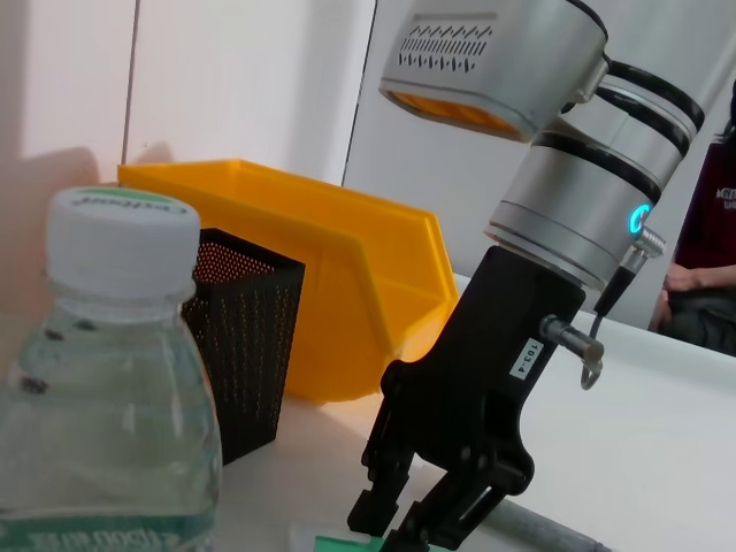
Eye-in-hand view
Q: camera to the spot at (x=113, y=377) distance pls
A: about 6.1 in
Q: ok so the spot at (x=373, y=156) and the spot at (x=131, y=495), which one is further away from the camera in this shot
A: the spot at (x=373, y=156)
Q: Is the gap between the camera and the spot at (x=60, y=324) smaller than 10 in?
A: yep
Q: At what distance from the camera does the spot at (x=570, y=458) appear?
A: about 18.0 in
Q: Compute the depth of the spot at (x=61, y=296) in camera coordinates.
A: about 5.9 in
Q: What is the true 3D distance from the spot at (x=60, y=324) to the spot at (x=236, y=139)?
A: about 20.7 in
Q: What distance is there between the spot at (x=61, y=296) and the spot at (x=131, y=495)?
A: about 1.9 in
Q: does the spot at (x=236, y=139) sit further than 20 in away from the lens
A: yep
